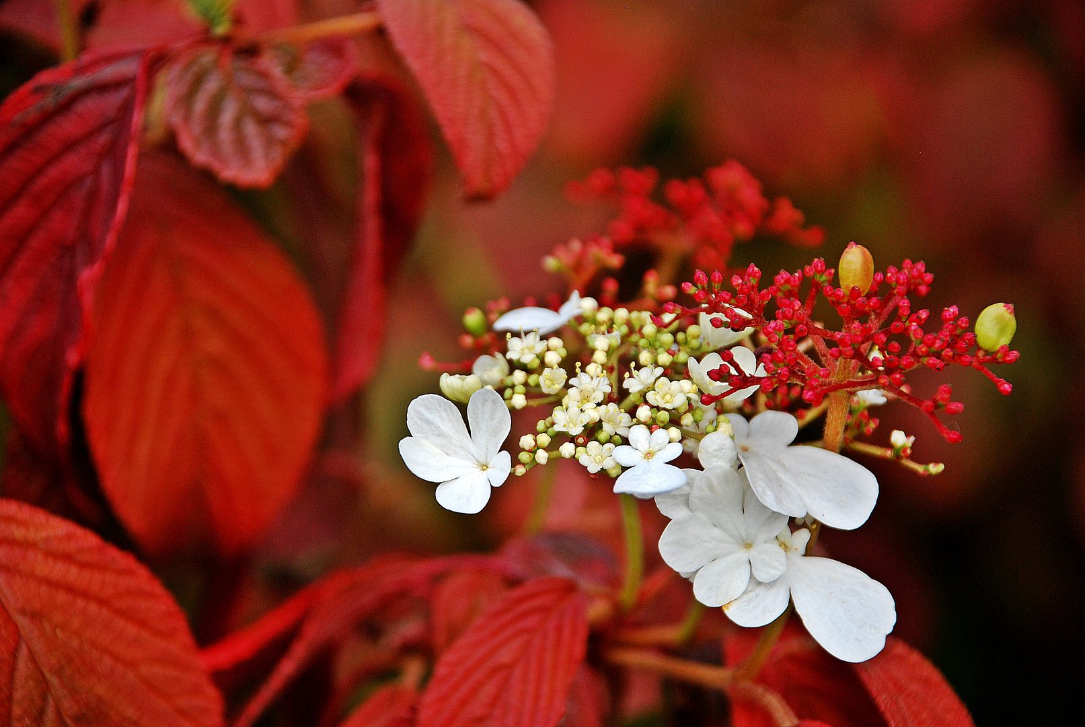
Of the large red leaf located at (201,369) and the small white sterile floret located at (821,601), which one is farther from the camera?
The large red leaf.

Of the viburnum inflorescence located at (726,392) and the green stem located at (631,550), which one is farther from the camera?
The green stem.

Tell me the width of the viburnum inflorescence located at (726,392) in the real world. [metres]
0.072 metres.

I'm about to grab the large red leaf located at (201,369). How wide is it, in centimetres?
4.7 centimetres.

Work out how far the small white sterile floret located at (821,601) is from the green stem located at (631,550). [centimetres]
4.4 centimetres.

